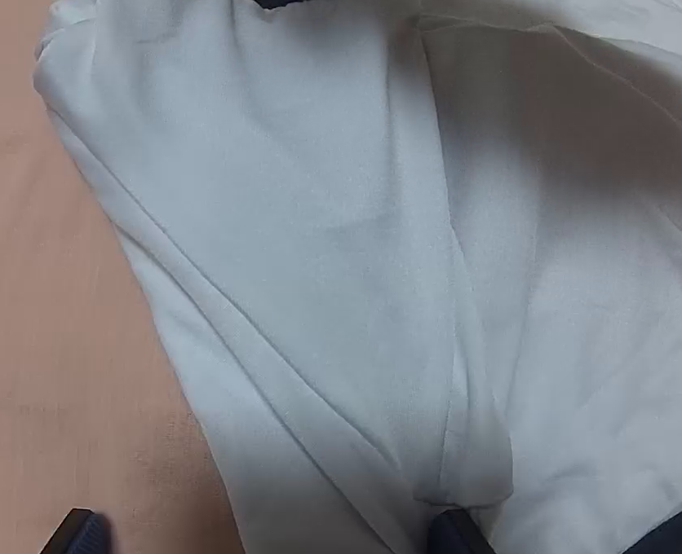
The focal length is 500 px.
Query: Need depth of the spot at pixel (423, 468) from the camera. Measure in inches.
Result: It's roughly 4.0in from the lens.
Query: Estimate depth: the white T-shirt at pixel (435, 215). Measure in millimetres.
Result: Around 116mm.
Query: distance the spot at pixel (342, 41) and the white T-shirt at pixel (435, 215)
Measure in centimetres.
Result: Straight line: 5.6cm.
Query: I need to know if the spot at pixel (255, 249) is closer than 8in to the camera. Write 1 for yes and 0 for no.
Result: 1
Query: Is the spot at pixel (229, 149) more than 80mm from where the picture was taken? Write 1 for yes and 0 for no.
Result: 1
